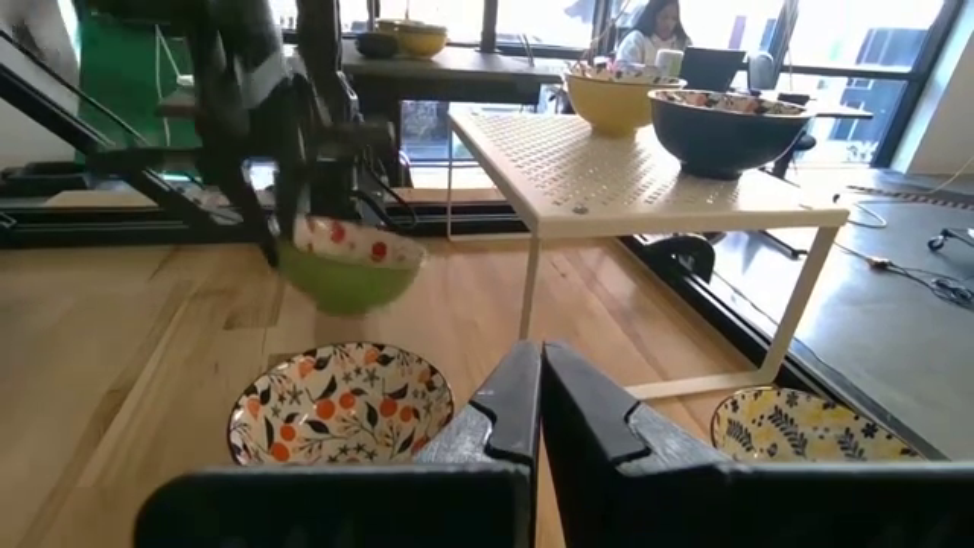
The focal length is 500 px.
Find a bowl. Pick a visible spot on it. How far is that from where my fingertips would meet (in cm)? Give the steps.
Where the fingertips would meet: pixel (544, 359), depth ≈ 10.9 cm
Bowl: pixel (350, 405), depth ≈ 32.5 cm
Ahead = object depth - fingertip depth = 32.5 - 10.9 = 21.6 cm
Right of the fingertips ≈ -10.7 cm
Down from the fingertips ≈ 6.8 cm
Straight-line distance = √(ahead² + right² + down²) = √(21.6² + (-10.7)² + 6.8²) = 25.0 cm
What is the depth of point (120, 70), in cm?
266.0
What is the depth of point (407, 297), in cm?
49.3
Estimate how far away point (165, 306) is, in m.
0.443
